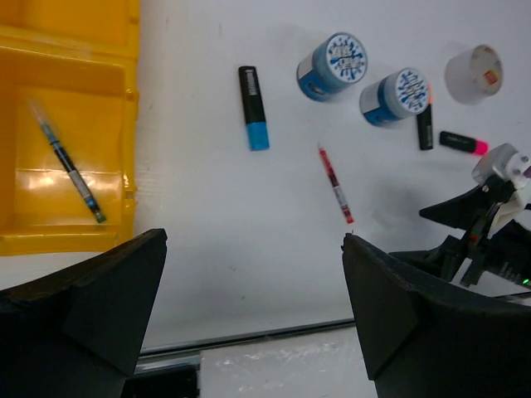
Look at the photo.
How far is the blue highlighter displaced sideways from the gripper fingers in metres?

0.013 metres left

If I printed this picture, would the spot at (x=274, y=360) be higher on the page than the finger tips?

No

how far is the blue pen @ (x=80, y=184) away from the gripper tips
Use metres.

Approx. 0.261 metres

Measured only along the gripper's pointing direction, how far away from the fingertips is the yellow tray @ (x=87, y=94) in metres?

Approx. 0.222 metres

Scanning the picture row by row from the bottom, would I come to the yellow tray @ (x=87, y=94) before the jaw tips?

No

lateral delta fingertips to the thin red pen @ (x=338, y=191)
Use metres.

0.106 metres right

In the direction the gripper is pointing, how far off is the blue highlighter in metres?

Approx. 0.276 metres

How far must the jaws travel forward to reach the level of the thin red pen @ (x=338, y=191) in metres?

Approx. 0.223 metres

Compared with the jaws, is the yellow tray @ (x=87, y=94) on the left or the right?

Left

